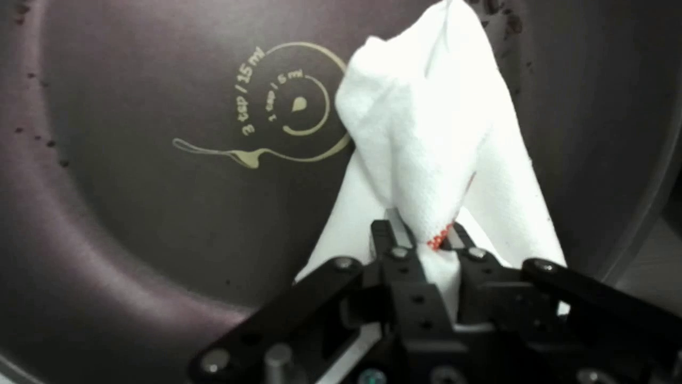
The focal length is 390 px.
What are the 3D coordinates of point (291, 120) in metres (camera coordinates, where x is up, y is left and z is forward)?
(0.036, 0.025, 0.193)

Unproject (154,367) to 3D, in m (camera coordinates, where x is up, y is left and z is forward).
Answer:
(-0.087, 0.093, 0.195)

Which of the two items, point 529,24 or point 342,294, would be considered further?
point 529,24

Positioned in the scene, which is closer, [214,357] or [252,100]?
[214,357]

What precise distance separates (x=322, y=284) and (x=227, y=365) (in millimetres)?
36

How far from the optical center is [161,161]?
0.195m

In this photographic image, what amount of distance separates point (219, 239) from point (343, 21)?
0.413 feet

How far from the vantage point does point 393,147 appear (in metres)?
0.149

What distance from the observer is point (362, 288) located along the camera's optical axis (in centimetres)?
12.0

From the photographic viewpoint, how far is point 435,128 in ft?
0.461

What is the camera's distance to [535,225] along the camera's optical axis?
0.505 ft

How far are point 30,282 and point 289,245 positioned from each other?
122mm

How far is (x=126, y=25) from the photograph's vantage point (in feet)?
0.581

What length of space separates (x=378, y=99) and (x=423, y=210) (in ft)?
0.153

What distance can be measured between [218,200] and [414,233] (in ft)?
0.352

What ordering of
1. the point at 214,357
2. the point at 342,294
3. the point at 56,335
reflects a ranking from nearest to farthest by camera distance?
the point at 214,357, the point at 342,294, the point at 56,335

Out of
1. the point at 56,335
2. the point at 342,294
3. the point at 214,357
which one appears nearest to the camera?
the point at 214,357

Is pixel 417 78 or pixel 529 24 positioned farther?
pixel 529 24

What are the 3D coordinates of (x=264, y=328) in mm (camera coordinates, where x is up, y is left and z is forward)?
(-33, 19, 95)

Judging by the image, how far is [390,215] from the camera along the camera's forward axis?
0.157 meters

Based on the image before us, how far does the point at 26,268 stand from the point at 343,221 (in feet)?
0.504

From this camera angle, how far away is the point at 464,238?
0.466 feet

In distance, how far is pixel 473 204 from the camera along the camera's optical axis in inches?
6.39
